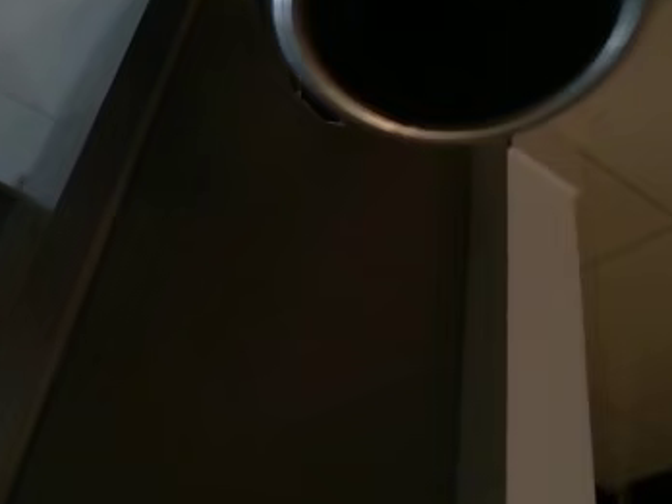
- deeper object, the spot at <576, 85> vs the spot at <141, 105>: the spot at <141, 105>
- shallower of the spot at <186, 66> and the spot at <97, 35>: the spot at <186, 66>
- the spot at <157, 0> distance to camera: 836 millimeters
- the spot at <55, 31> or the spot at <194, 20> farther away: the spot at <55, 31>
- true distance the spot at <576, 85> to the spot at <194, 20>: 841 millimeters
